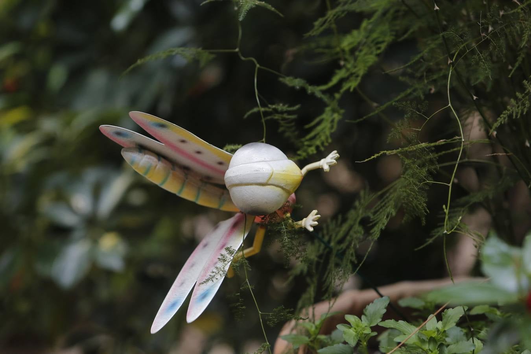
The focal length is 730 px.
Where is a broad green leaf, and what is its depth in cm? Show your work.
Pixel: (472, 294)
Endpoints: (427, 294), (517, 295)
Size in pixels = sqrt((517 - 427)**2 + (295 - 294)**2) = 90 px
Actual size ~ 7.0 cm
Distance from the camera = focal length * actual size / size in pixels = 730 * 7.0 / 90 = 56.8 cm
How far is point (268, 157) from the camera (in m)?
0.805
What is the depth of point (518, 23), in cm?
84.8
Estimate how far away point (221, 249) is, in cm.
84.3
